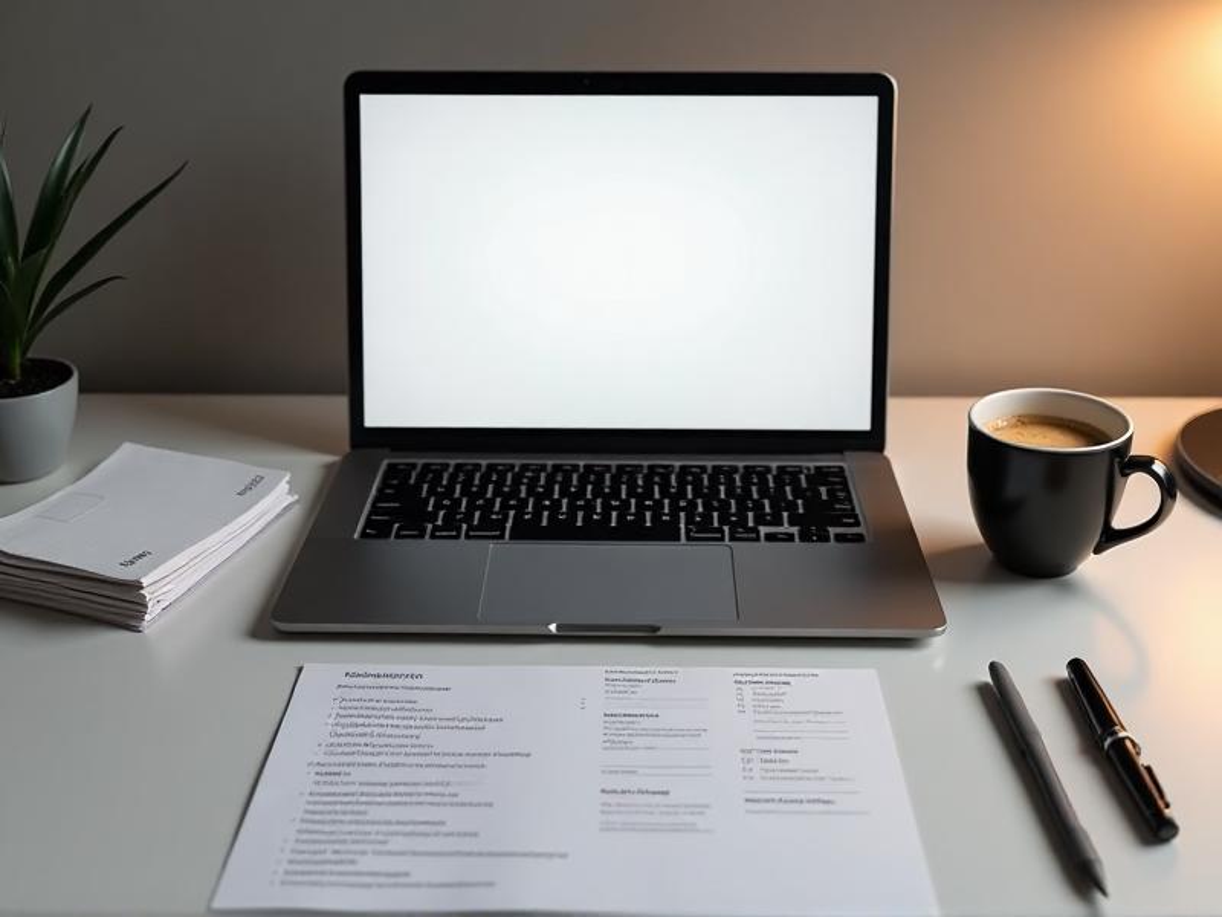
(1) Teleop here, how wide is the black ceramic mug at column 1054, row 482 so I can set the jaws (millimetres)? Answer in a sentence.
Solution: That'd be about 108 mm.
(2) How long do you think the screen bezel is (millimetres)? Tell me briefly.
Solution: Estimated 308 mm.
(3) Tell me the actual length of the laptop keyboard. Report lengths in millimetres. Tell me briefly.
Solution: Maybe 266 mm.
(4) the laptop, width
Report lengths in millimetres. Tell me briefly.
Solution: 370 mm, roughly.
